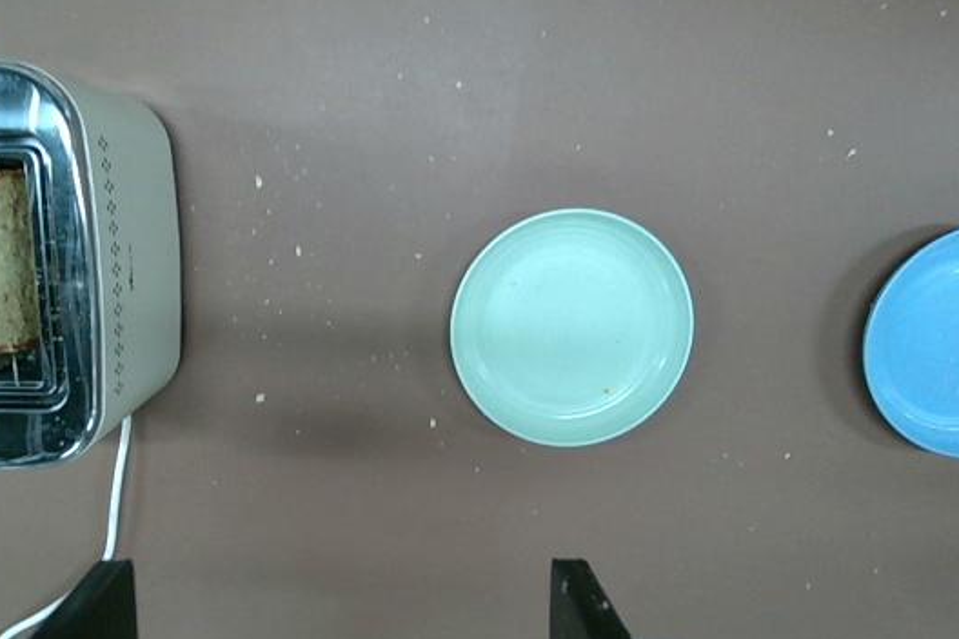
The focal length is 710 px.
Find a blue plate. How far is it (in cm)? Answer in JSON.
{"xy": [914, 336], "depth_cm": 58.5}
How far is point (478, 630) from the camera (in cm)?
64.9
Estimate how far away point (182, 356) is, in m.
0.610
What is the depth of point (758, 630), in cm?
64.3
